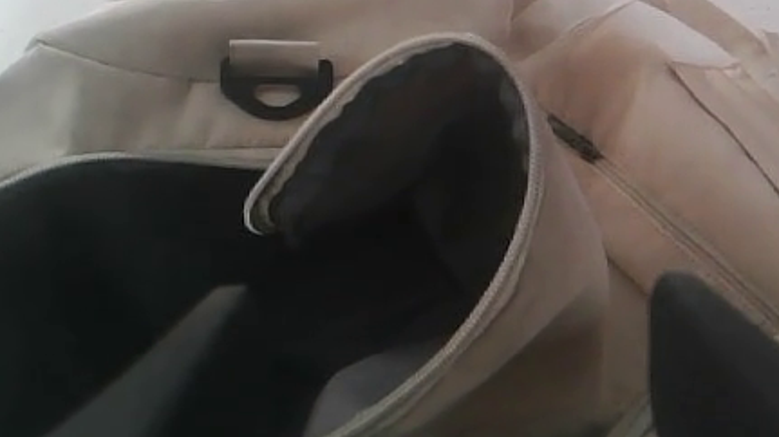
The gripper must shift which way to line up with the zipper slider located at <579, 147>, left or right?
Right.
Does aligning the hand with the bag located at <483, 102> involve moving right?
Yes.
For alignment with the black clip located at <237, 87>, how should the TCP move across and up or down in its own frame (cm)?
Left by 8.5 cm, down by 4.8 cm.
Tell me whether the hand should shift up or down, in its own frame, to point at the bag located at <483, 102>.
Down.
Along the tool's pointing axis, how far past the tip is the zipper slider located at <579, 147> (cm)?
Approximately 35.2 cm.
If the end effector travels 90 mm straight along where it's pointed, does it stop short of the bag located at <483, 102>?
Yes.
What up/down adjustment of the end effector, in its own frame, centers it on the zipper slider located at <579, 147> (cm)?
Down by 11.3 cm.
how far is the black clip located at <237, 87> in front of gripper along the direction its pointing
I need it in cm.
Approximately 26.4 cm.
